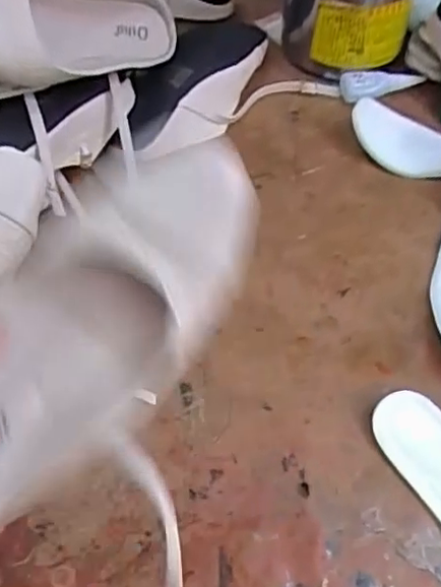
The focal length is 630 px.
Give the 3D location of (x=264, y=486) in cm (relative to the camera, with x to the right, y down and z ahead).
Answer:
(3.1, 13.5, 42.6)

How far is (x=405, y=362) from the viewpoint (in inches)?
19.11

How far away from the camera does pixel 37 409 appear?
0.323m

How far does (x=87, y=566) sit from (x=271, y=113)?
47.3cm

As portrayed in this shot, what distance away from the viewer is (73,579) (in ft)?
1.279

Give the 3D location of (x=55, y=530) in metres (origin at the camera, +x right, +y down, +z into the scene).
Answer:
(-0.110, 0.157, 0.407)

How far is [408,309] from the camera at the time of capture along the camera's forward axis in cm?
51.0

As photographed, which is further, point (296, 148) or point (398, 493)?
point (296, 148)

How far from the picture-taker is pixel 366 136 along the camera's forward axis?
60.7 centimetres

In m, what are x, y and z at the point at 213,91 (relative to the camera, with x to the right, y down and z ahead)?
(-0.005, -0.195, 0.655)

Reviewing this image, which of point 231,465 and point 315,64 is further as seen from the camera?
point 315,64

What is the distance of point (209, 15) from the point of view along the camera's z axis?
77.8 cm

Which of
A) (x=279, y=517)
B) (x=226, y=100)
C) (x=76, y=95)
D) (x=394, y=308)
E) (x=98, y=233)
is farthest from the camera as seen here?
(x=226, y=100)

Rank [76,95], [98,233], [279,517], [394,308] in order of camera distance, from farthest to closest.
[76,95], [394,308], [279,517], [98,233]

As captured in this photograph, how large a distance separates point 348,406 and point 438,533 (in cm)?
11.0

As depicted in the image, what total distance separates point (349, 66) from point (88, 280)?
0.473m

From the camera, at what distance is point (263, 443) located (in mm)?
446

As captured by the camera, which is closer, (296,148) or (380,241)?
(380,241)

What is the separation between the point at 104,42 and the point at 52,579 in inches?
18.94

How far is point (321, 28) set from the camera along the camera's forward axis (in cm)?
64.3

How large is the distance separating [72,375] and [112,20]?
0.422 metres

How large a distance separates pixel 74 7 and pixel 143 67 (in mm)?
73

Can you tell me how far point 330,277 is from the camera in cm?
53.9
